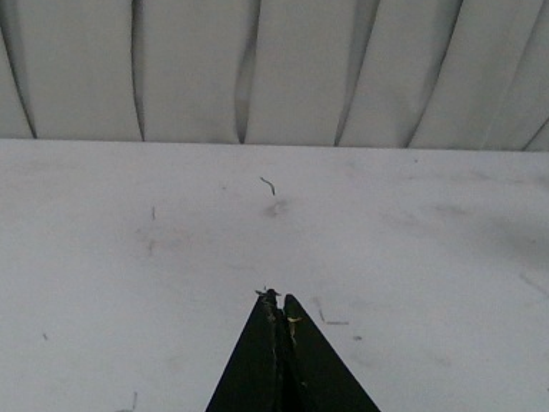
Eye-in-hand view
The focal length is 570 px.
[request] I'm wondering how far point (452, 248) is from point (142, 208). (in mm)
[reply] approximately 291mm
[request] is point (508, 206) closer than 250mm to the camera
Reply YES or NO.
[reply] NO
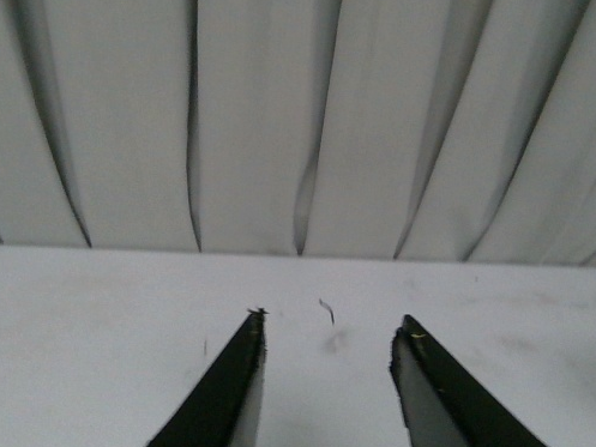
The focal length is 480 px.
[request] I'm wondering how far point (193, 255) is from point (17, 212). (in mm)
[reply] approximately 188mm
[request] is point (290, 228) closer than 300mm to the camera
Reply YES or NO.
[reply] NO
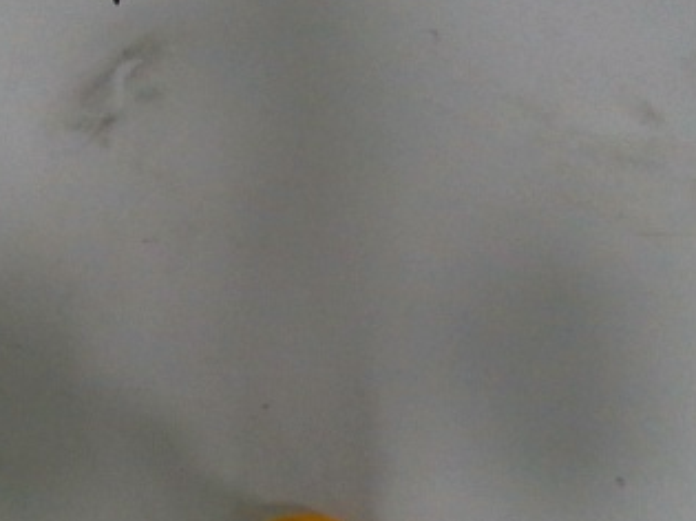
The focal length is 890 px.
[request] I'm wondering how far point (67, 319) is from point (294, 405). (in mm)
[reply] approximately 55mm
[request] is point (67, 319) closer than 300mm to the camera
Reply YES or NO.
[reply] YES
